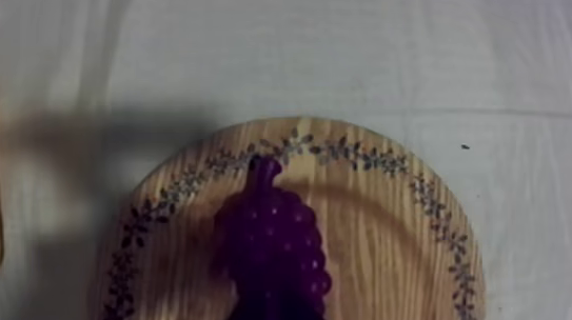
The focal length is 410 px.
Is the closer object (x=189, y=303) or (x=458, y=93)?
(x=189, y=303)

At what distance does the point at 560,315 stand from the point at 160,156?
0.423 metres

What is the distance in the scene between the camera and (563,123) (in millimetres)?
363

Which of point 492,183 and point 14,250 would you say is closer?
point 14,250

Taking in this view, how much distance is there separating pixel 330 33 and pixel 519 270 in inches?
11.04

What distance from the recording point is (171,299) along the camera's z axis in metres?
0.285

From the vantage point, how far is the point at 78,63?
0.303 meters

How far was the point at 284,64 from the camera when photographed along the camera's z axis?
329mm

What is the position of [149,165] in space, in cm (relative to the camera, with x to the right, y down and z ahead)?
(-10.5, 0.4, 30.3)

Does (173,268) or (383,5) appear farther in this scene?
(383,5)

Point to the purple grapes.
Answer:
[272,299]

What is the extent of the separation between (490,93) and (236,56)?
0.239 metres

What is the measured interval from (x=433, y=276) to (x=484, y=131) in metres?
0.142

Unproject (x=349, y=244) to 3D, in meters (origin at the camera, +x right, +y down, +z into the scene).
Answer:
(0.049, 0.066, 0.311)

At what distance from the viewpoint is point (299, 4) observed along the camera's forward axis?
0.337 metres

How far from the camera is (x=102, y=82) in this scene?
1.001 ft

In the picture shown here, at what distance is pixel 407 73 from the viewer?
347mm

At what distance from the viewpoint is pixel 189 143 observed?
1.013 feet
